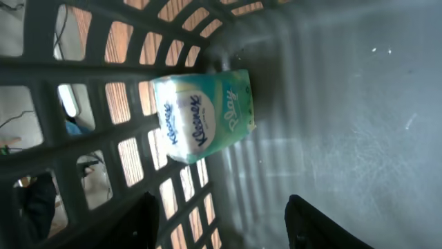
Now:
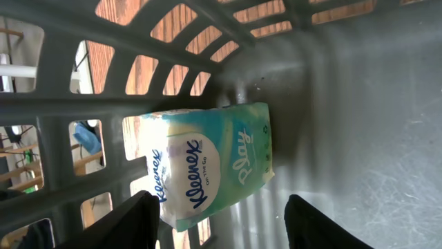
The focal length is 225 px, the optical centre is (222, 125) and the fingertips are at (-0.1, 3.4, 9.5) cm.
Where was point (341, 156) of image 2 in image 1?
[305, 107]
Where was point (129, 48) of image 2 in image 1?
[143, 26]
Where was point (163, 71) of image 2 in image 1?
[165, 45]
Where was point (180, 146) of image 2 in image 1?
[185, 99]
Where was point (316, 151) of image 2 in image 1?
[287, 106]
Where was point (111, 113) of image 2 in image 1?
[129, 79]
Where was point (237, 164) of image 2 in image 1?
[227, 115]
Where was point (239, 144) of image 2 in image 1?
[228, 100]
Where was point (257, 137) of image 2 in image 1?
[241, 95]
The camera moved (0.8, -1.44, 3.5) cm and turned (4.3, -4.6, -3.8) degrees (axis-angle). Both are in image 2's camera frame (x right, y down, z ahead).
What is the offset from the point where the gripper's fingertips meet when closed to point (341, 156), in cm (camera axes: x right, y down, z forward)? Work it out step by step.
Match in image 1: (305, 107)
Lens distortion: small
With the camera's turn undone = (305, 107) rotated by (-4.3, 4.6, 3.8) degrees = (326, 130)
Disparity in y = 130 − 156 = -26 px
Pixels from centre = 130 − 125 = 5 px
Depth = (focal length × move down − pixels from centre × move ahead) ÷ disparity = (225 × (-1.44) − 5 × 3.5) ÷ (-26) = (-324 − 17.5) ÷ (-26) = -341.5 ÷ (-26) = 13.1 cm
Right of the camera = (x − centre x) × depth ÷ focal length = (341 − 222) × 13.1 ÷ 225 = 6.9 cm
Down from the camera = (y − centre y) × depth ÷ focal length = (156 − 125) × 13.1 ÷ 225 = 1.8 cm
From the fingertips = (right, down, depth) − fingertips = (6.9, 1.8, 13.1) − (-0.1, 3.4, 9.5) = (7.0, -1.6, 3.6) cm
Would the fingertips close on that exact spot? no
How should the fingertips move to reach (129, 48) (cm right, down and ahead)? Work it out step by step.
Match in image 1: (143, 26)
Lens distortion: small
With the camera's turn undone = (143, 26) rotated by (-4.3, 4.6, 3.8) degrees = (171, 43)
Disparity in x = 171 − 129 = 42 px
Pixels from centre = 171 − 222 = -51 px
Depth = (focal length × move right − pixels from centre × move ahead) ÷ disparity = (225 × 0.8 − (-51) × 3.5) ÷ 42 = (180 − (-178.5)) ÷ 42 = 358.5 ÷ 42 = 8.5 cm
Right of the camera = (x − centre x) × depth ÷ focal length = (129 − 222) × 8.5 ÷ 225 = -3.5 cm
Down from the camera = (y − centre y) × depth ÷ focal length = (48 − 125) × 8.5 ÷ 225 = -2.9 cm
From the fingertips = (right, down, depth) − fingertips = (-3.5, -2.9, 8.5) − (-0.1, 3.4, 9.5) = (-3.4, -6.3, -1.0) cm
Would the fingertips close on that exact spot? no
